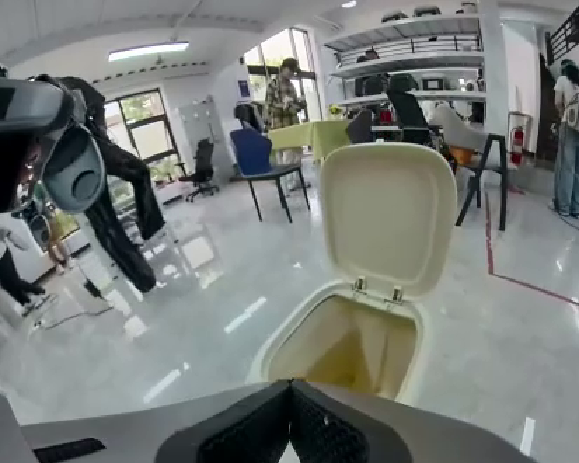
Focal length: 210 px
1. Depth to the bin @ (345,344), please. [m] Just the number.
0.434
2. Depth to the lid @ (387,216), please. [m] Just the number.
0.289
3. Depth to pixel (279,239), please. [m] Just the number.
1.571
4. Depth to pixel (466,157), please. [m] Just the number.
1.139
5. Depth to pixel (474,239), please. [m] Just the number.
1.094
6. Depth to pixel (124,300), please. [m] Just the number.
1.254
